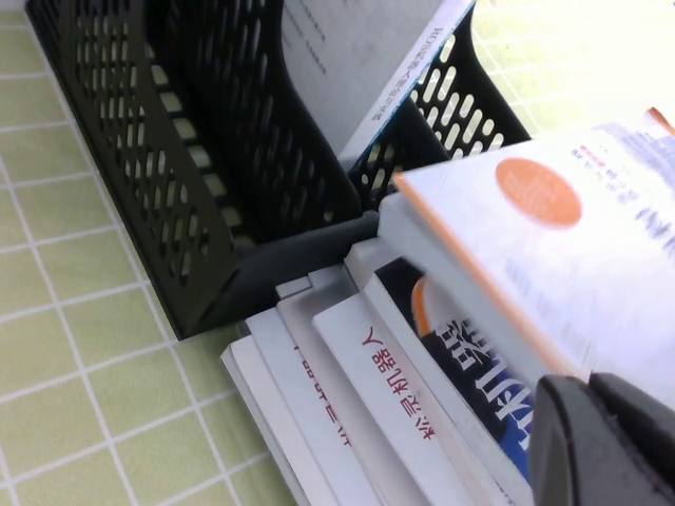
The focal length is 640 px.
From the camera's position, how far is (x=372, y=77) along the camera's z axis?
1.073 feet

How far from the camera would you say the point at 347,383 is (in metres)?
0.355

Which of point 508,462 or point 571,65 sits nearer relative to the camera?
point 508,462

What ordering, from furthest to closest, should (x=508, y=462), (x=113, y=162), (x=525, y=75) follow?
(x=525, y=75) → (x=113, y=162) → (x=508, y=462)

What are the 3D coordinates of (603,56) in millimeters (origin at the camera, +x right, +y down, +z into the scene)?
(335, -259, 825)

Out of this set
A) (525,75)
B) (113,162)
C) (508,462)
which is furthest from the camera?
(525,75)

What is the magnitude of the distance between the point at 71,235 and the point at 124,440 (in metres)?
0.131

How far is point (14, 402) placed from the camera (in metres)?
0.331

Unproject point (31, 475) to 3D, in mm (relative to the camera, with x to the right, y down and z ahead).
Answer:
(-152, 107, 317)

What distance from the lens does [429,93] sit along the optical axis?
20.88 inches

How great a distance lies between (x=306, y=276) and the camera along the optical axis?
388mm

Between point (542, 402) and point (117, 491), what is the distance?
0.281m

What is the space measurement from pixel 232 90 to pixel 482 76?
0.613 ft

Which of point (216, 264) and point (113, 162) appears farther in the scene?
point (113, 162)

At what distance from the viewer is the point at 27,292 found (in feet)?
1.194

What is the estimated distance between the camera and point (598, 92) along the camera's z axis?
30.31 inches

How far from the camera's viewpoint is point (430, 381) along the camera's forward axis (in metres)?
0.336

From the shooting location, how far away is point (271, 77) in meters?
0.394

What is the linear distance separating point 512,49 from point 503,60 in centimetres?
3.1

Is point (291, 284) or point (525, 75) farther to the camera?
point (525, 75)

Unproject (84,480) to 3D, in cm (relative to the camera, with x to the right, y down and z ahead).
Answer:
(-12.9, 11.2, 32.7)

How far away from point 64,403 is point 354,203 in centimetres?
18.9

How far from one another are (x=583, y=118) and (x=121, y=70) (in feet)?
1.766
